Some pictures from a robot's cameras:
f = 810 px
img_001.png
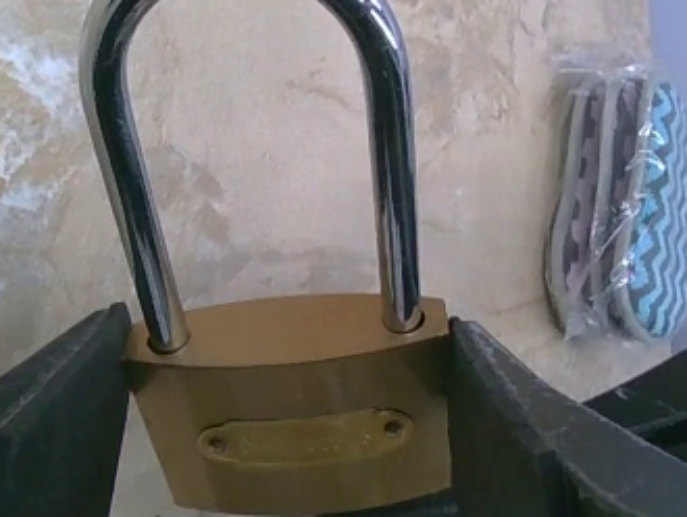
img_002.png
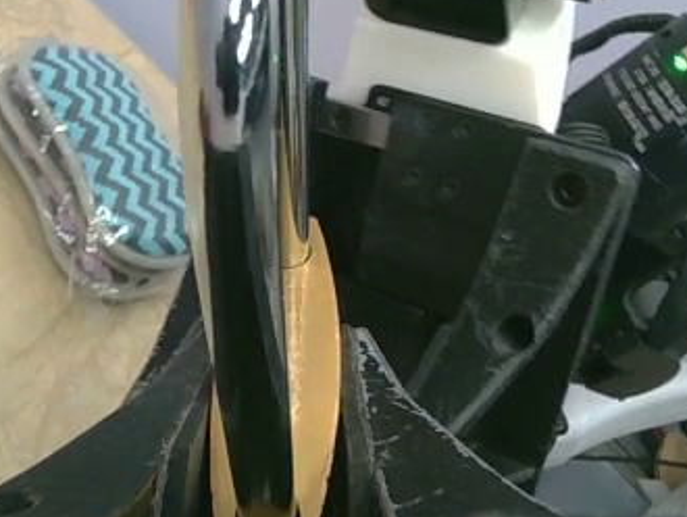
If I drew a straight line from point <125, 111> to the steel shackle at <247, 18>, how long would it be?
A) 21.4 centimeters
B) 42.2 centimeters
B
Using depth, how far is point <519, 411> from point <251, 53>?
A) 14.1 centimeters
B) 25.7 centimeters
A
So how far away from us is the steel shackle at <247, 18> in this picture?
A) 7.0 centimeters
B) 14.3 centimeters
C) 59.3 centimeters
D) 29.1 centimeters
A
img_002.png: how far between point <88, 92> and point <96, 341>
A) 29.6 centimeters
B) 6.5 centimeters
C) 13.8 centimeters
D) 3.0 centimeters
C
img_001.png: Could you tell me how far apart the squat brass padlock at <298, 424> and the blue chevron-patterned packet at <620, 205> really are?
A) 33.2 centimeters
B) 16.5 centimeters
A
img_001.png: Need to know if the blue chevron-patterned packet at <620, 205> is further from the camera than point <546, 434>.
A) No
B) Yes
B
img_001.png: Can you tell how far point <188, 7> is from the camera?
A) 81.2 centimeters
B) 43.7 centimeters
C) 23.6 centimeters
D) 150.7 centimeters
C
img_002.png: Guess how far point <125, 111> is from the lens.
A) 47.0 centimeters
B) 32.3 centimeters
A
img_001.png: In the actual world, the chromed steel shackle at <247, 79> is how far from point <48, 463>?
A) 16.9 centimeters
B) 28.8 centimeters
A
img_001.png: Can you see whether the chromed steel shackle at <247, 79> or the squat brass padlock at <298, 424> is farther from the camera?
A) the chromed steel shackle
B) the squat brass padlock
A
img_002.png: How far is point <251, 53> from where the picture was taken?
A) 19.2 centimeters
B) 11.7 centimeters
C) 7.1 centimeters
C
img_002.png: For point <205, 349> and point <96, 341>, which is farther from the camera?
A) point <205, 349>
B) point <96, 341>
B
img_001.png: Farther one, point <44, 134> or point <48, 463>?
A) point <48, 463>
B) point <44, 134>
B
